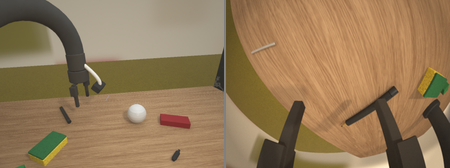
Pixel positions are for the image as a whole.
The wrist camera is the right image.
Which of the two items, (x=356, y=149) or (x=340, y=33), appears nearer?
(x=340, y=33)

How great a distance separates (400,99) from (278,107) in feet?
5.883

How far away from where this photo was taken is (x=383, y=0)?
6.0 cm

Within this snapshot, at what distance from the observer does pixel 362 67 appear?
114mm

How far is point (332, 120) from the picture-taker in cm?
18.6

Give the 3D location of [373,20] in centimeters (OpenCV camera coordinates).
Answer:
(4.2, -7.5, 7.7)

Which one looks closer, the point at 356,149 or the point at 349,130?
the point at 349,130

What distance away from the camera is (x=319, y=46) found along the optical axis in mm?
98

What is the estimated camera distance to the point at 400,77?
0.398ft

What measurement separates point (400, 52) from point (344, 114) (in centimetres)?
15.4

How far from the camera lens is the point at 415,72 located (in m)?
0.114

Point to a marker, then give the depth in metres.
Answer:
(370,107), 0.145 metres

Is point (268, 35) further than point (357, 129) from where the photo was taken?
No

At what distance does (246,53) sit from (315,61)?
14.4 cm

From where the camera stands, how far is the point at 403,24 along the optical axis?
0.245ft

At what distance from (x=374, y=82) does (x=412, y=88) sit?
0.099 metres

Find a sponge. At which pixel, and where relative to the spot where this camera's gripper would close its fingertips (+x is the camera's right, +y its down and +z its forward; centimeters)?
(431, 84), offset (17.3, -2.1, 0.4)

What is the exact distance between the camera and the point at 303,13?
2.88 inches

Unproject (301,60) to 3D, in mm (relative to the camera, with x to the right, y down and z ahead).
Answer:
(-50, -32, 108)
